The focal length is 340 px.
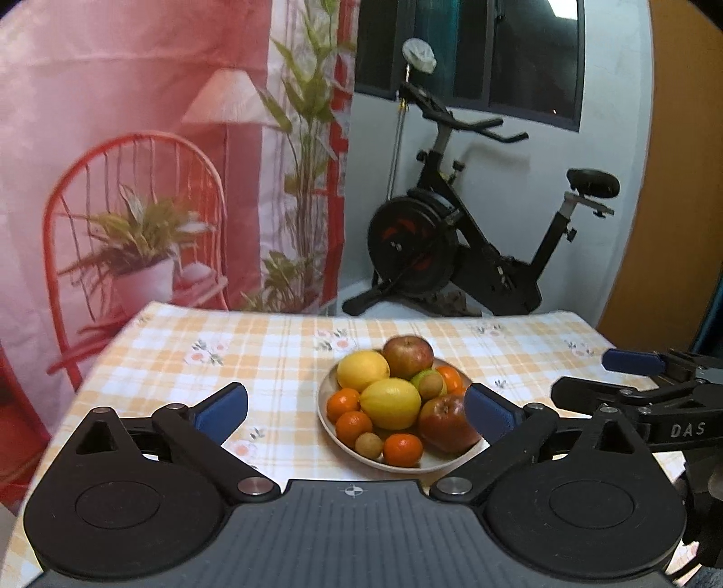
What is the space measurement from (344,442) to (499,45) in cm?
186.6

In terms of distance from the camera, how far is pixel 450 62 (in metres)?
1.462

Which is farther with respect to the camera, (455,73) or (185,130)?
(455,73)

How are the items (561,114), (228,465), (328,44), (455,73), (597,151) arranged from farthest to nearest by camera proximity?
(455,73), (561,114), (597,151), (328,44), (228,465)

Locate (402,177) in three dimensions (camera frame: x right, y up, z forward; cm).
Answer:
(26.1, 69.6, 171.6)

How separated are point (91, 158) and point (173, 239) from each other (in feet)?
0.810

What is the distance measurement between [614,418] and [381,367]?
31.2cm

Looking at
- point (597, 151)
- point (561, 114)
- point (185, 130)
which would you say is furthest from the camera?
point (561, 114)

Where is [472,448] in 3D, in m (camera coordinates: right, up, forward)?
(0.122, -0.145, 0.311)

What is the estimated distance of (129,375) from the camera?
38.3 cm

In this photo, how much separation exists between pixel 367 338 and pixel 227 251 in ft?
1.390

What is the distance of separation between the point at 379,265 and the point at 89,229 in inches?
53.39

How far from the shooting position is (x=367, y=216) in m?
1.697

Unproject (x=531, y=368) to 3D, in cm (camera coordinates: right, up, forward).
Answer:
(27.9, -9.7, 47.3)

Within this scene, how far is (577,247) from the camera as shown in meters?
1.238

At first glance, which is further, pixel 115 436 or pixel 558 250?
pixel 558 250

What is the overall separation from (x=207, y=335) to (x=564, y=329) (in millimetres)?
662

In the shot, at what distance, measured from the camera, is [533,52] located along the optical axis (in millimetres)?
1116

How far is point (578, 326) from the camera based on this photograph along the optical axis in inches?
23.83

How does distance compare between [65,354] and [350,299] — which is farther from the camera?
[350,299]

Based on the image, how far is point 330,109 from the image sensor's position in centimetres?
86.9

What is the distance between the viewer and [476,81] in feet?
4.549

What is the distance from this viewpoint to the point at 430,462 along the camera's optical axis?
317 millimetres
